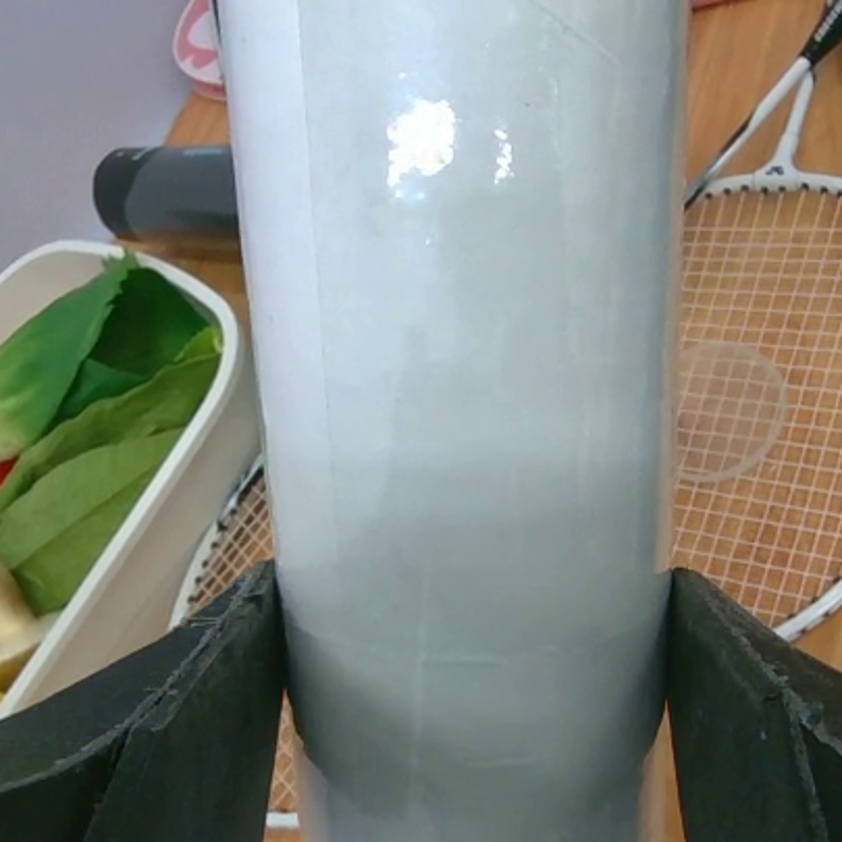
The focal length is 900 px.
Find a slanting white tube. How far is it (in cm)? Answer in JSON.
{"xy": [456, 104], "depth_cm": 9.2}
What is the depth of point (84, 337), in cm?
46.8
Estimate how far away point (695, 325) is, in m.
0.43
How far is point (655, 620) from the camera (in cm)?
12.4
